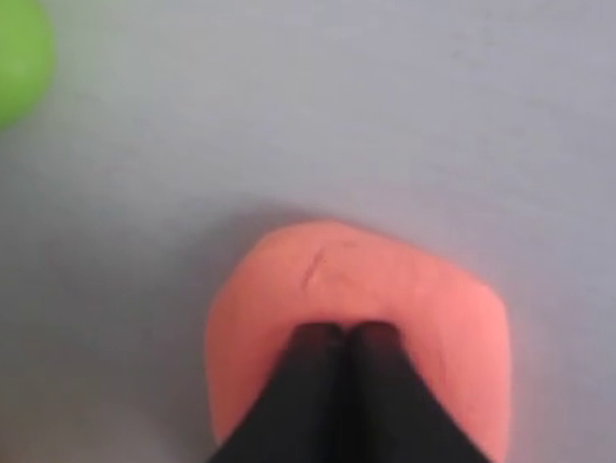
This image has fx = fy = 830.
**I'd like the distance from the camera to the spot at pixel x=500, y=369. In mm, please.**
Roughly 129mm.

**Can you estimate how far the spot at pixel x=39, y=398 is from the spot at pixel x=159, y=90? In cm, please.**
Roughly 6.0cm.

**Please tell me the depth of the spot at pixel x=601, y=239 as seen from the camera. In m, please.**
Roughly 0.127m.

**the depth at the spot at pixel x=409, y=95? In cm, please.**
Roughly 13.5cm.

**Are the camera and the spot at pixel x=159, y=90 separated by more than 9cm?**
Yes.

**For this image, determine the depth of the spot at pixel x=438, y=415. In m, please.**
Roughly 0.091m.

